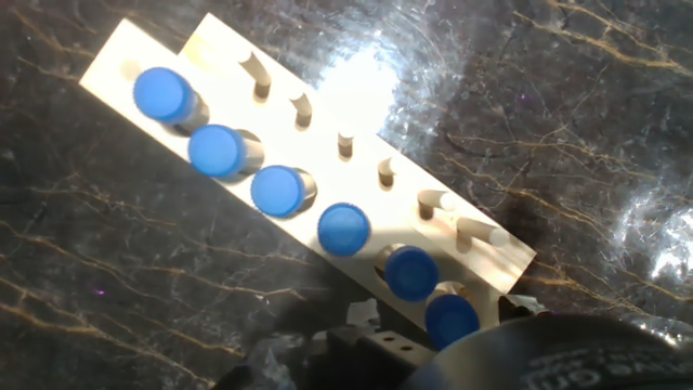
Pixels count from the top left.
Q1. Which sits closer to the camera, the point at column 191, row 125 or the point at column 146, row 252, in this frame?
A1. The point at column 191, row 125

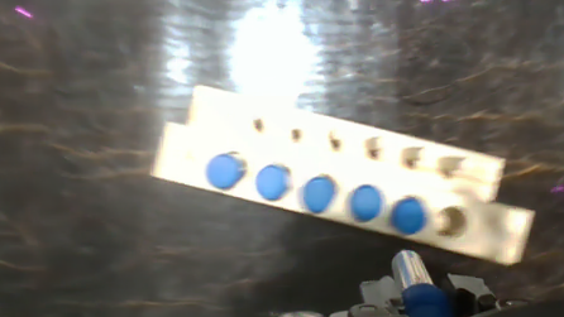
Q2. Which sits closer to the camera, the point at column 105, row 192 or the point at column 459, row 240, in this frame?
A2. The point at column 459, row 240

